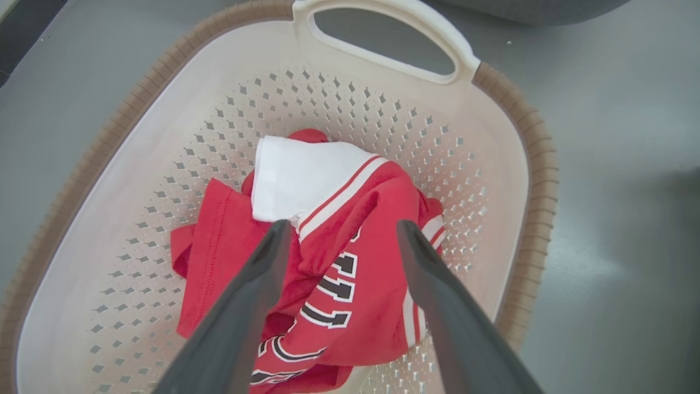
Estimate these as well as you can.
> What's the additional depth of the clothing at (x=350, y=263) compared with the basket at (x=525, y=126)? Report lengths in cm. Format: JSON
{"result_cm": 2.4}
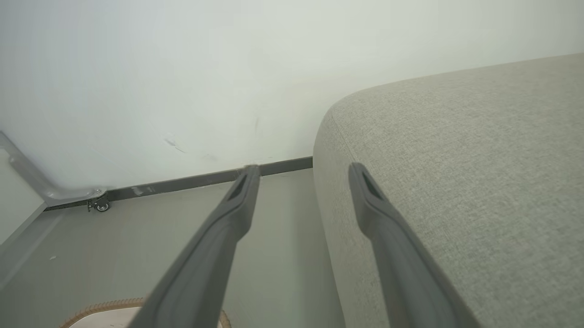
> What's the additional depth of the spot at (x=43, y=240) compared with the seat at (x=456, y=160)? Report lengths in cm. Format: JSON
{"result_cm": 52.5}
